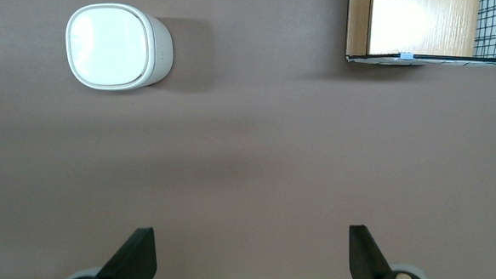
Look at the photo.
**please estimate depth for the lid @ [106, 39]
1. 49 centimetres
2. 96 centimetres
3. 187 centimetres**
1

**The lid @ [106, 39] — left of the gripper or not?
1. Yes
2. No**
1

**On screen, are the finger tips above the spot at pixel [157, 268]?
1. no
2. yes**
2

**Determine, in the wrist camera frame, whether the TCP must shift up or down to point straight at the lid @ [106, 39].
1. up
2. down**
1

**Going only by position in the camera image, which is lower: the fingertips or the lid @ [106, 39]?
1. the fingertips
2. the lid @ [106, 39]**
1

